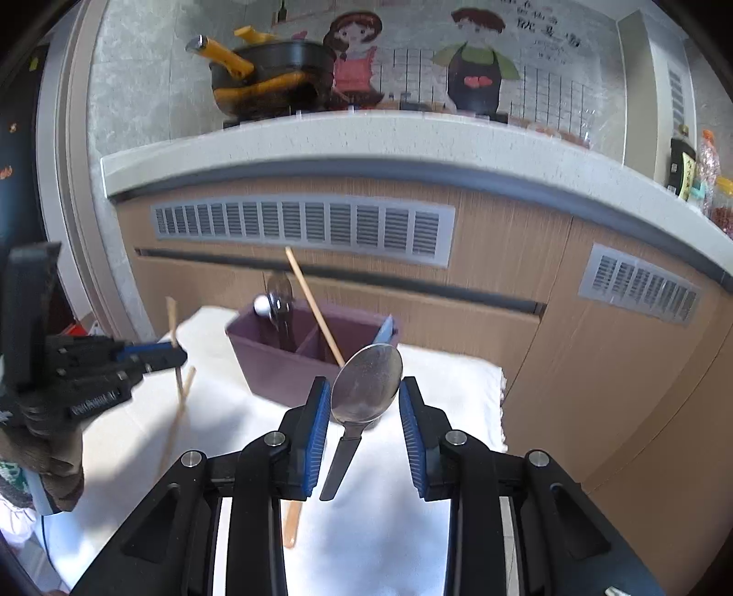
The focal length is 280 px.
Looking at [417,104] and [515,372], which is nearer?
[515,372]

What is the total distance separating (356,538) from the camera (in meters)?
0.201

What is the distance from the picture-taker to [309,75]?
1.446ft

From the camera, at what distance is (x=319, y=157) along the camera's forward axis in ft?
0.979

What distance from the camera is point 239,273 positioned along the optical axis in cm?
46.5

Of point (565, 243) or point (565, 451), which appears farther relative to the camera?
point (565, 451)

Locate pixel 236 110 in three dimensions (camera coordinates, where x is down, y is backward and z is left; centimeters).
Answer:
(-46.0, -47.5, 29.4)

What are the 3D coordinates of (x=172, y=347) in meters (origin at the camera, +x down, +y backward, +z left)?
(0.028, -0.179, 0.148)

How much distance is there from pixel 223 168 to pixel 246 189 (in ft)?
0.197

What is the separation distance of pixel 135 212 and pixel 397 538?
0.767 m

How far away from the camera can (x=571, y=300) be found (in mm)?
314

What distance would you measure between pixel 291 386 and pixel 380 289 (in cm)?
18.6

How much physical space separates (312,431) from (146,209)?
645 mm

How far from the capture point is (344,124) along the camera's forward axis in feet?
0.878

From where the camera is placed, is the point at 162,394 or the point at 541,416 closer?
the point at 162,394

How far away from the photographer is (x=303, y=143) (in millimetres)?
291

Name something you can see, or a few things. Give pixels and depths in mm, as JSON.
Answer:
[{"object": "white cloth", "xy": [390, 527], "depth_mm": 208}, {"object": "leaning chopstick", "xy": [314, 305], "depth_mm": 321}, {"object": "purple divided organizer", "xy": [275, 362], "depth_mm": 280}, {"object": "steel spoon", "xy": [364, 390], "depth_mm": 119}]

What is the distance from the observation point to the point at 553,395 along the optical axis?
1.318 feet
